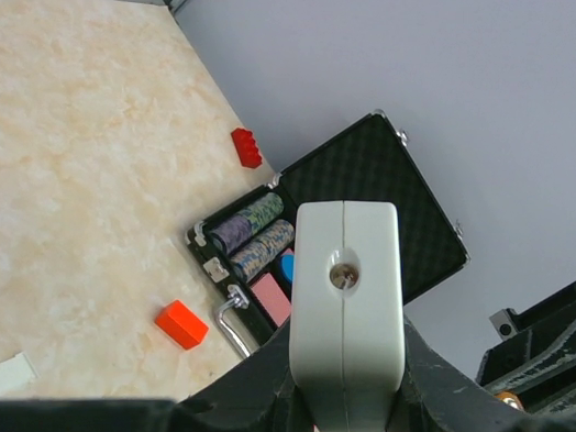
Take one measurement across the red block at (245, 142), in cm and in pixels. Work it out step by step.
True size ≈ 7.1 cm
Edges: (240, 127), (254, 168)
Size in pixels = √((254 − 240)² + (168 − 127)²) = 43 px
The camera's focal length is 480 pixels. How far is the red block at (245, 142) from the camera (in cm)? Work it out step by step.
Depth = focal length × true size / size in pixels = 480 × 7.1 / 43 = 79.3 cm
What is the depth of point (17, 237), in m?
0.436
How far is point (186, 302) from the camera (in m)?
0.567
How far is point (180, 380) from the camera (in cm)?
51.4
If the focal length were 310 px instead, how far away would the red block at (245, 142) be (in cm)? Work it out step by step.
Depth = focal length × true size / size in pixels = 310 × 7.1 / 43 = 51.2 cm
